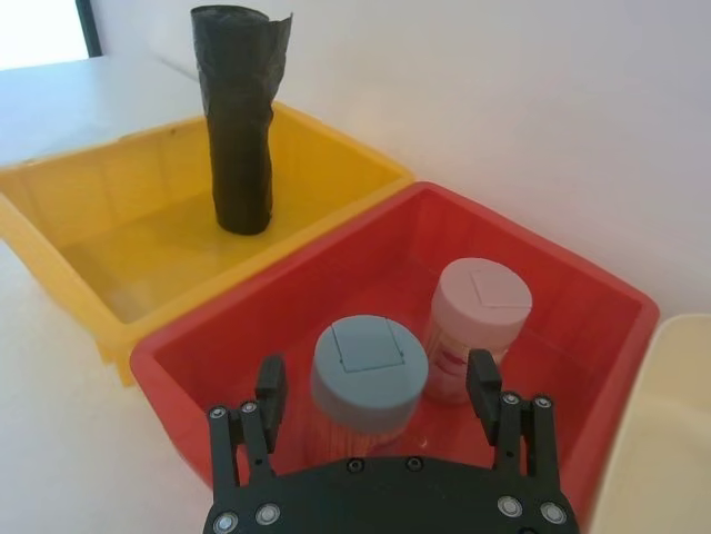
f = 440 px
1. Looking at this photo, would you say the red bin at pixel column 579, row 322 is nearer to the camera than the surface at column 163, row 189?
Yes.
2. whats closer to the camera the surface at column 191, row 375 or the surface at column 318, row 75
surface at column 191, row 375
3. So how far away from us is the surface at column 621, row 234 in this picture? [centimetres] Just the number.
33.1
